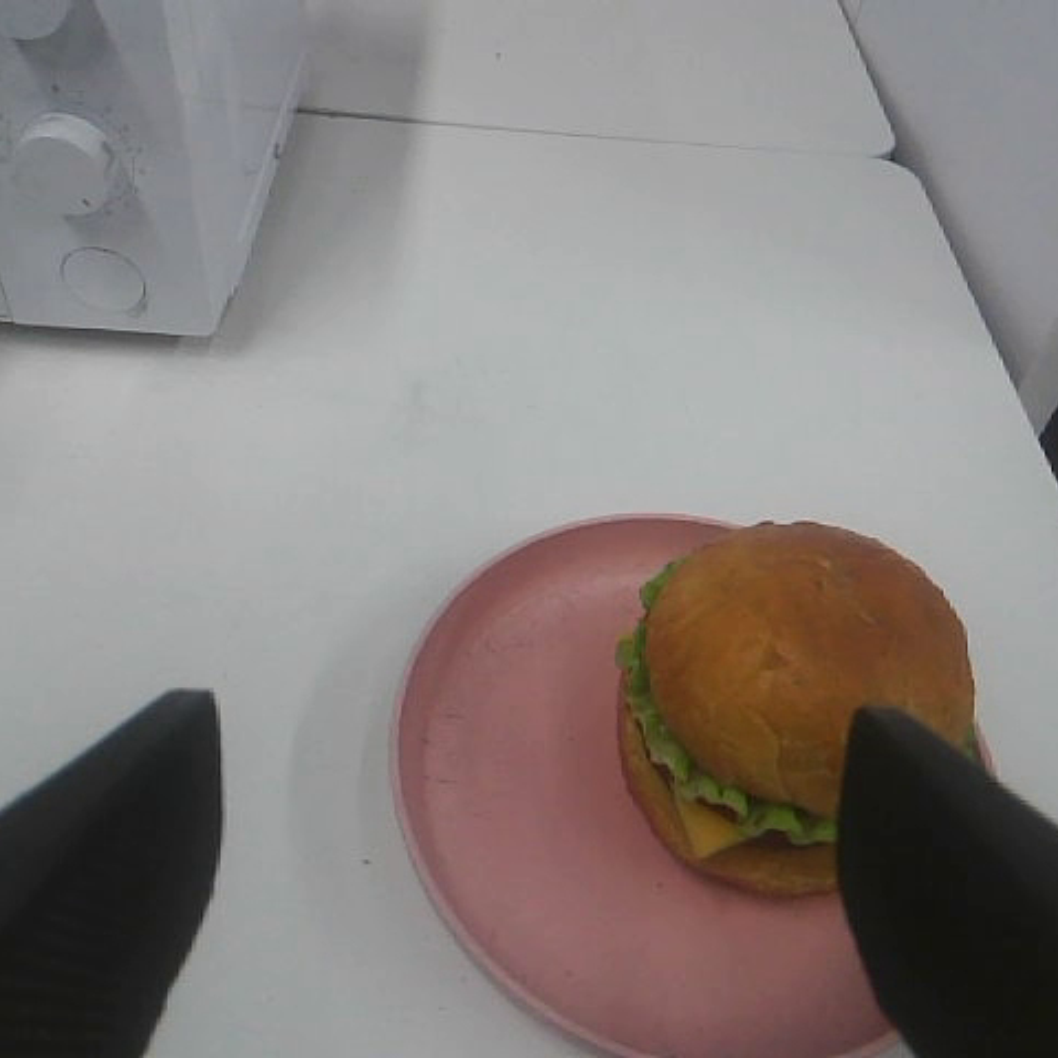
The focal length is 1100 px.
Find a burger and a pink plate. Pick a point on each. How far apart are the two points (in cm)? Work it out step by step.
Burger: at (799, 695), depth ≈ 28.9 cm
Pink plate: at (512, 818), depth ≈ 35.4 cm
Difference across the image ≈ 9.3 cm
Depth difference = 35.4 − 28.9 = 6.5 cm
Straight-line distance = √(difference across the image² + depth difference²) = √(9.3² + 6.5²) = 11.3 cm
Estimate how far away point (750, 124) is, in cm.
69.4
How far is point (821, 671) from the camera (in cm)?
28.9
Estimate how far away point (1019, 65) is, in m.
0.595
